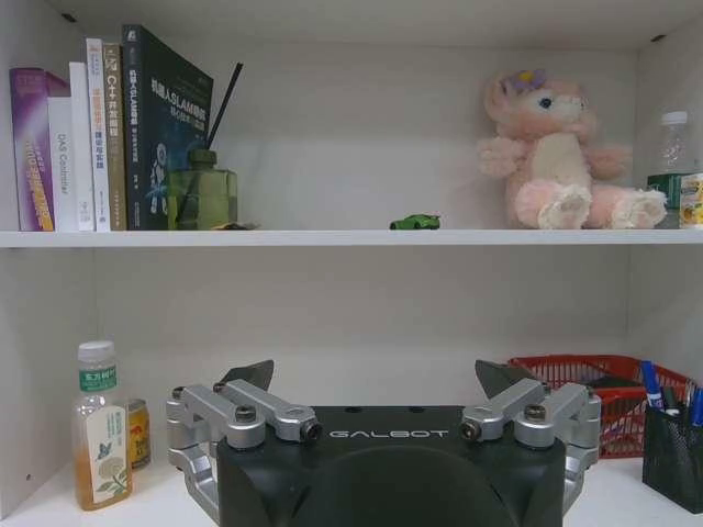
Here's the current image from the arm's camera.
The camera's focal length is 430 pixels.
Which one is more distant from the lens: point 17,156 or point 656,334? Answer in JSON.
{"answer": "point 656,334"}
Estimate the distance from the camera to point 261,182. Give it in mm. Answer in JSON.
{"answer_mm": 749}
How far into the scene is point 225,258, counting from the camera (mm)? Answer in JSON.
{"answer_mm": 755}
Roughly how far is point 379,253 from point 121,347 in the actual scene (mm)? Answer in JSON.
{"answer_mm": 482}
Could you work out the distance between point 225,258 and point 261,182 (mm)? Answer in JSON.
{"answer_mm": 146}
